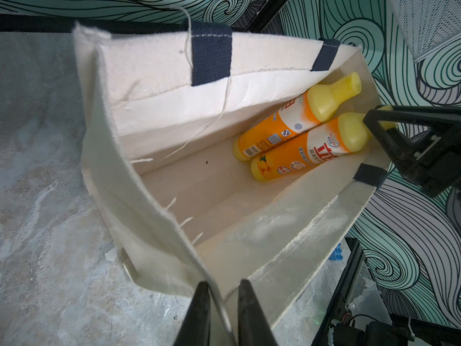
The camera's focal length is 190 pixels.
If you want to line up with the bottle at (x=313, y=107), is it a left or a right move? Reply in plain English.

Aligning the TCP with the bottle at (x=313, y=107) requires a shift to the right.

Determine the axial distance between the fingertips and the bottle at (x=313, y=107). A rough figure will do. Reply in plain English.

For the fingertips to be even with the bottle at (x=313, y=107), the arm must advance 22 cm.

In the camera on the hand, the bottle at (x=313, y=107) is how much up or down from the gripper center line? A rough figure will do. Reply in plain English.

In the gripper frame, the bottle at (x=313, y=107)'s up/down displacement from the approach line is 5 cm up.

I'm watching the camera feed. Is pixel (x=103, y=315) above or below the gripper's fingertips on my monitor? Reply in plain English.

In the photo, pixel (x=103, y=315) is below the gripper's fingertips.

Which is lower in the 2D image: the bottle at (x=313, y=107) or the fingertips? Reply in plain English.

In the 2D image, the fingertips appear lower than the bottle at (x=313, y=107).

